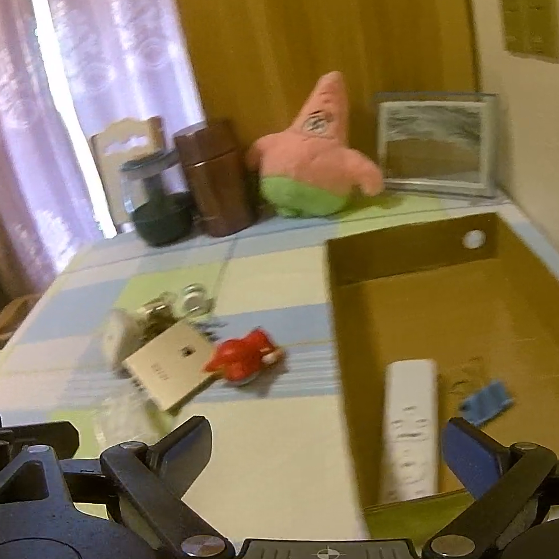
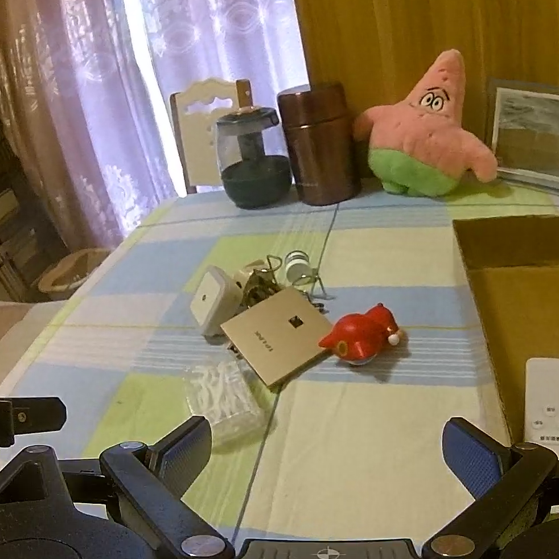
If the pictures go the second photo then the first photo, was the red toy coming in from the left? No.
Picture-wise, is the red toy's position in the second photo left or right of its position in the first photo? Right.
